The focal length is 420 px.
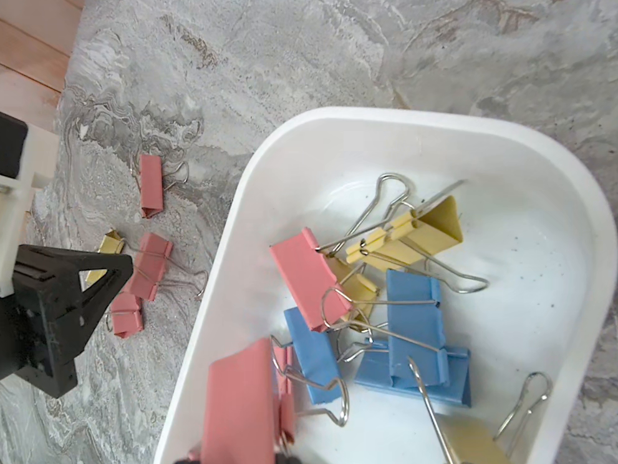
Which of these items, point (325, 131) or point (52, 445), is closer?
point (325, 131)

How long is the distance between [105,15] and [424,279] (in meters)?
0.502

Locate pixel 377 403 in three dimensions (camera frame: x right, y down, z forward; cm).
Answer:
(3.5, 8.8, 23.7)

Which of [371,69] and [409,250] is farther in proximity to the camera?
[371,69]

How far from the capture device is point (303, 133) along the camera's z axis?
22.6 centimetres

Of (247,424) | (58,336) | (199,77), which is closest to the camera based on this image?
(247,424)

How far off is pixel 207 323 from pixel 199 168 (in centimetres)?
16.3

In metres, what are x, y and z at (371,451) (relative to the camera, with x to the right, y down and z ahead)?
(0.031, 0.111, 0.233)

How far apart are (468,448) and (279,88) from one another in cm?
24.6

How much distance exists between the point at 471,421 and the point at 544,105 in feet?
0.477

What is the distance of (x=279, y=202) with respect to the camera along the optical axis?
0.812 feet

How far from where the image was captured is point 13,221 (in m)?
0.193

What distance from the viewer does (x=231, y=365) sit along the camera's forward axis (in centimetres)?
10.6

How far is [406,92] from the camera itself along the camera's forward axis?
26.5 centimetres

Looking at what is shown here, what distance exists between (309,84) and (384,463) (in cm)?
22.9

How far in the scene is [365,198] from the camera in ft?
0.864

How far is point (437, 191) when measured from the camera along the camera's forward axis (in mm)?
240

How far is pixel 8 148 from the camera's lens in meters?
0.189

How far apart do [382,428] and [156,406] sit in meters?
0.194

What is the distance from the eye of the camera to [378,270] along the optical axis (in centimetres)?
24.9

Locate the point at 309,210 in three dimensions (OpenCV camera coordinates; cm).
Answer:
(-0.2, -1.2, 26.7)

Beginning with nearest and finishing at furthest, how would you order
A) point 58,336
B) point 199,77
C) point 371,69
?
point 58,336 → point 371,69 → point 199,77

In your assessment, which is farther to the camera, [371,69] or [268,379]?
[371,69]
